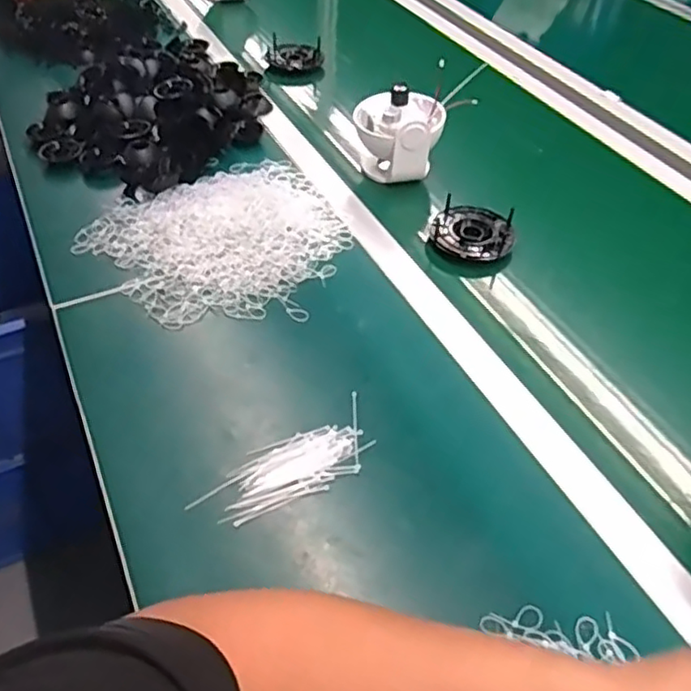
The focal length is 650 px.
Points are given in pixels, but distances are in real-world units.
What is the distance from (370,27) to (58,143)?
3.475 ft

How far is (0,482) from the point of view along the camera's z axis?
107.1 centimetres

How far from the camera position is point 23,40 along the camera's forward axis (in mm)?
1056

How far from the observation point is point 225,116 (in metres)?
0.91

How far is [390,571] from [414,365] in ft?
0.68

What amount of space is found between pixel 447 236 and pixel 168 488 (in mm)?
416

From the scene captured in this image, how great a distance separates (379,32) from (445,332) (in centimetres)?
127.1

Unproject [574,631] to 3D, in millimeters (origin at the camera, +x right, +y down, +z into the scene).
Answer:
(162, 203, 459)

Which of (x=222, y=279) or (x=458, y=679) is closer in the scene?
(x=458, y=679)

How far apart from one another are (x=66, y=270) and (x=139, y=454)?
10.55 inches

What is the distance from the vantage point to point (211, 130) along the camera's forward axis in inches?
34.93

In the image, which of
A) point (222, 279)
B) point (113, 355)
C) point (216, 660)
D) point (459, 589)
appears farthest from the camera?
point (222, 279)

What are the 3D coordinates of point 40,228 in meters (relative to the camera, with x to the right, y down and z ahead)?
(-0.362, -0.139, 0.769)

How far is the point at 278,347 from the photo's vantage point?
2.142 feet

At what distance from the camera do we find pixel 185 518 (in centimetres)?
51.8

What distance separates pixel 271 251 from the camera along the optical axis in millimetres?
731

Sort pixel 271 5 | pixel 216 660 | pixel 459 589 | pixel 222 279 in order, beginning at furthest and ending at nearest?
pixel 271 5 → pixel 222 279 → pixel 459 589 → pixel 216 660

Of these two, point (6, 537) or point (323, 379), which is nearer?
point (323, 379)

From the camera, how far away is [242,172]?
84.7 centimetres

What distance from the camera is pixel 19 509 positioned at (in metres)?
1.12

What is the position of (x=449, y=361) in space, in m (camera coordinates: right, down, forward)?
(0.102, 0.015, 0.631)

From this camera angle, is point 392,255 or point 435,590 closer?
point 435,590

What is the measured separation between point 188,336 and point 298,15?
160.2 cm
